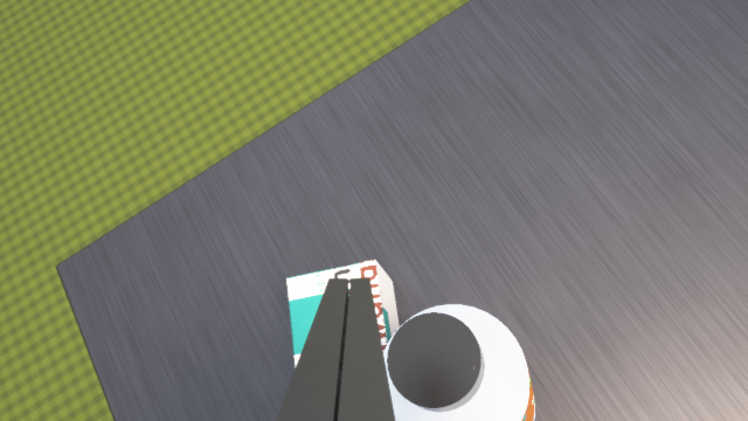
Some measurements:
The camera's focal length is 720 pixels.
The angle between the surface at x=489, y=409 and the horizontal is 63 deg.
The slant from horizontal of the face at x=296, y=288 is 0 deg.
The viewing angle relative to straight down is 25 deg.
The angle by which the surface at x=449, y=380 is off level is 0 deg.
